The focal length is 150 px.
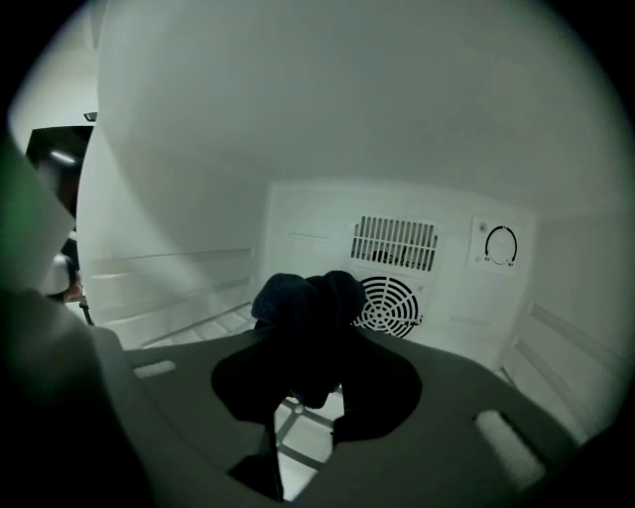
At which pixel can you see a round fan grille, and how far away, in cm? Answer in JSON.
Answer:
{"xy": [392, 303], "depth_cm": 14.3}

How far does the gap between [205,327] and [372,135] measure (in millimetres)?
241

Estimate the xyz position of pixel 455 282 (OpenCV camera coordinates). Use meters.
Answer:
(0.139, 0.032, 0.123)

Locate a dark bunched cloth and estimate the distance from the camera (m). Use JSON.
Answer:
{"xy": [309, 313], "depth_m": 0.082}

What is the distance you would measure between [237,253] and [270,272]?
0.178 ft

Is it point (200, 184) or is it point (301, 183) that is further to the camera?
point (301, 183)

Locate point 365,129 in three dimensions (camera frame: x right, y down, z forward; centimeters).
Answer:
(2.7, -7.4, 7.5)

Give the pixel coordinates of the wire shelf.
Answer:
(299, 422)

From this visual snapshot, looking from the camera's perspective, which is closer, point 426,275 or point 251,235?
point 426,275

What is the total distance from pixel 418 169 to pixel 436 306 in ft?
0.448

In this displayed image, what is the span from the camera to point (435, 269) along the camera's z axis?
13.1 cm

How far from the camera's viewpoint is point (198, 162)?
0.104m

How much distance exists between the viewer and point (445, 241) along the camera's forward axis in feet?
0.411

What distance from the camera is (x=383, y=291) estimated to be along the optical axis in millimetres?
147

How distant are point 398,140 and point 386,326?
0.558 ft

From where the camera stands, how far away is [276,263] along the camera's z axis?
0.206 meters

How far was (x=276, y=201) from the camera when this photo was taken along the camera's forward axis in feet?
0.651

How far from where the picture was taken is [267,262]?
212 mm

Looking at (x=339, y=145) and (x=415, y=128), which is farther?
(x=339, y=145)

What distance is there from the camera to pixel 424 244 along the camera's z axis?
135mm

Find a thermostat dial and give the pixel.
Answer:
(498, 245)
